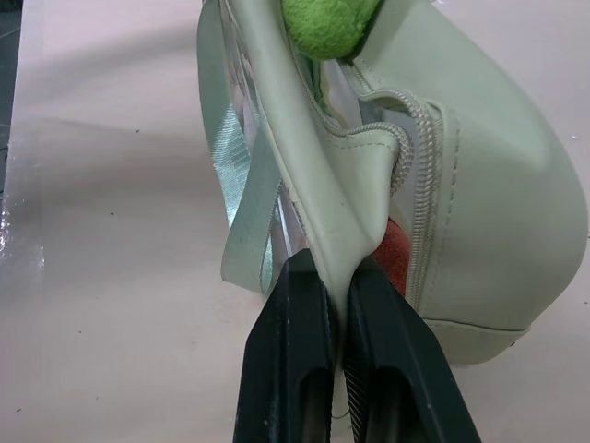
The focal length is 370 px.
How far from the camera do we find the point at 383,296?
0.220 feet

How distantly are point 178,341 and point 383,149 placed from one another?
17.0 cm

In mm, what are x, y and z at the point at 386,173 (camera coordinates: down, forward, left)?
(-11, 82, -22)

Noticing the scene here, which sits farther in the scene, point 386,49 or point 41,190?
point 41,190

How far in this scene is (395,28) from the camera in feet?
0.35

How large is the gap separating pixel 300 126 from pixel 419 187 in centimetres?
3.0

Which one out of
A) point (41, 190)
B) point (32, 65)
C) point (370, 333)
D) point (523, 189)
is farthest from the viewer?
point (32, 65)

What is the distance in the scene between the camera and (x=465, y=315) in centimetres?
10.2

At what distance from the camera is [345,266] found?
71 mm

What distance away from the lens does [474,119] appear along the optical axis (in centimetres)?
8.3

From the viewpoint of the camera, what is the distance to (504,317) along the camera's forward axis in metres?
0.10

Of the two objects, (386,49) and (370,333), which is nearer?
(370,333)

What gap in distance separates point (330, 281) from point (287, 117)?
0.04 metres

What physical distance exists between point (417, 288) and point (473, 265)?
0.01m

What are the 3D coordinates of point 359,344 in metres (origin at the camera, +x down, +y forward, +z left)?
(0.021, 0.062, -0.012)

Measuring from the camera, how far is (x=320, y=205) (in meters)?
0.07

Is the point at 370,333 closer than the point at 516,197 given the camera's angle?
Yes

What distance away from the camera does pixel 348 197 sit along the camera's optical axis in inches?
3.25

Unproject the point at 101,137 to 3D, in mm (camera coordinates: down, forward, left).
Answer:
(-76, 324, 171)

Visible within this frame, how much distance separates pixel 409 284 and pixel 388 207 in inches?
1.01

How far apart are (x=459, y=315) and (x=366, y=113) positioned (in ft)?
0.20

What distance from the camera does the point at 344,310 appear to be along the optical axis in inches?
2.77

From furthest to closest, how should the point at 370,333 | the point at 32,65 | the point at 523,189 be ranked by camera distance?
the point at 32,65, the point at 523,189, the point at 370,333
